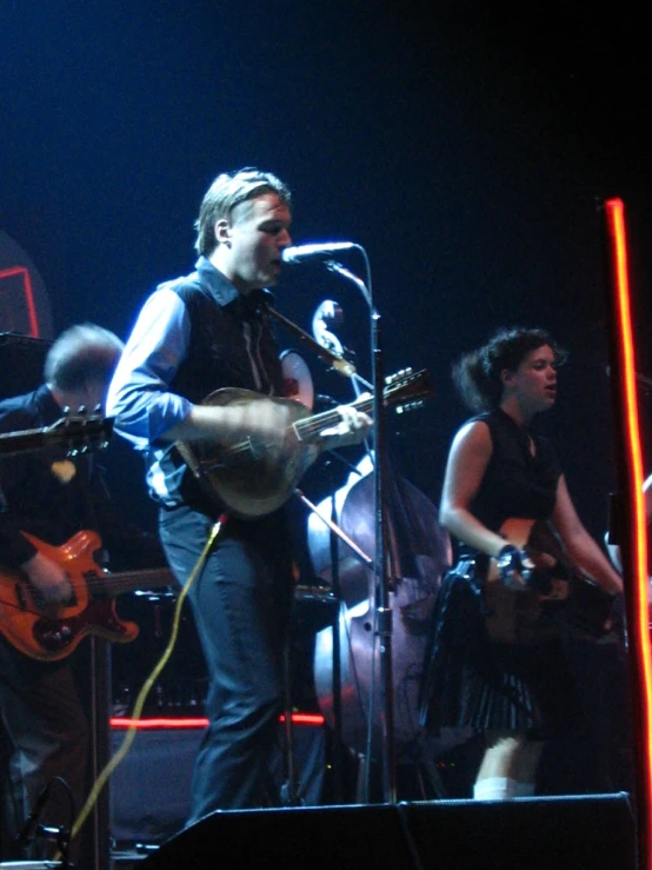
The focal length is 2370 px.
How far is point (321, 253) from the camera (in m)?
7.602
